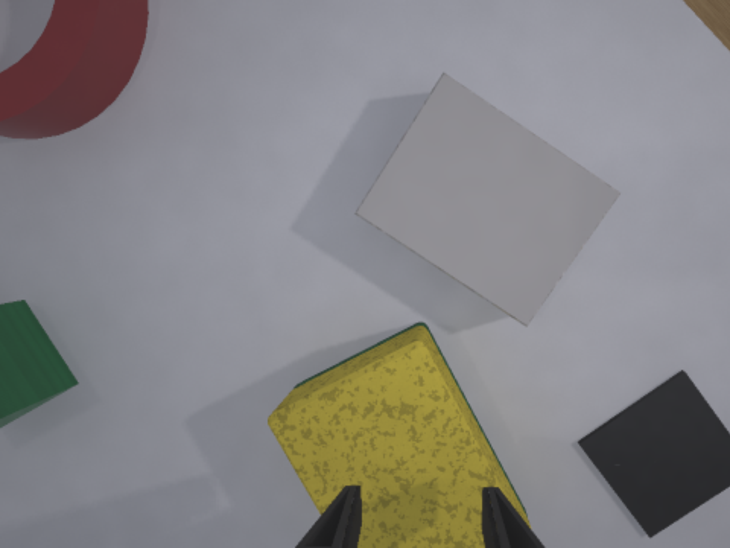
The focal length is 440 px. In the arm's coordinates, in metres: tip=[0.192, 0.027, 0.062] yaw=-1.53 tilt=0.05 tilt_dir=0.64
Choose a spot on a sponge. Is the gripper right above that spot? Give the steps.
Sponge: pixel (394, 445)
Where the gripper would land: (423, 479)
Gap right in the image: about -0.011 m
Gap up in the image: about 0.012 m
Image right, in the arm's axes = (cos(yaw), sin(yaw)) = (cos(-1.53), sin(-1.53)) = (0.041, -0.999)
Image up, in the arm's axes = (-sin(yaw), cos(yaw)) = (0.999, 0.041)
Move = gap right * image right + gap up * image up = -0.011 * (0.041, -0.999) + 0.012 * (0.999, 0.041) = (0.012, 0.011) m
Goal = tip + move = (0.192, 0.027) + (0.012, 0.011) = (0.204, 0.038) m
Length of the move = sqrt(0.012^2 + 0.011^2) = 0.016 m
Lined up (within 0.02 m)? 0.016 < 0.02, so yes
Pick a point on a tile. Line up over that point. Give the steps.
Tile: pixel (666, 454)
Where the gripper would land: (423, 479)
Gap right in the image: about 0.100 m
Gap up in the image: about -0.005 m (measured in the arm's xy plane; from this camera angle, the point appears above the landing spot)
Image right, in the arm's axes = (cos(yaw), sin(yaw)) = (cos(-1.53), sin(-1.53)) = (0.041, -0.999)
Image up, in the arm's axes = (-sin(yaw), cos(yaw)) = (0.999, 0.041)
Move = gap right * image right + gap up * image up = 0.100 * (0.041, -0.999) + (-0.005) * (0.999, 0.041) = (-0.001, -0.100) m
Goal = tip + move = (0.192, 0.027) + (-0.001, -0.100) = (0.191, -0.073) m
Length of the move = sqrt((-0.001)^2 + (-0.100)^2) = 0.100 m
Lined up already (within 0.02 m)? 0.100 >= 0.02, so no
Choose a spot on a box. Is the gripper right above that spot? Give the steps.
Box: pixel (485, 200)
Where the gripper would land: (423, 479)
Gap right in the image: about 0.020 m
Gap up in the image: about 0.097 m
Image right, in the arm's axes = (cos(yaw), sin(yaw)) = (cos(-1.53), sin(-1.53)) = (0.041, -0.999)
Image up, in the arm's axes = (-sin(yaw), cos(yaw)) = (0.999, 0.041)
Move = gap right * image right + gap up * image up = 0.020 * (0.041, -0.999) + 0.097 * (0.999, 0.041) = (0.098, -0.016) m
Goal = tip + move = (0.192, 0.027) + (0.098, -0.016) = (0.290, 0.011) m
Length of the move = sqrt(0.098^2 + (-0.016)^2) = 0.099 m
Lined up (within 0.02 m)? 0.099 >= 0.02, so no
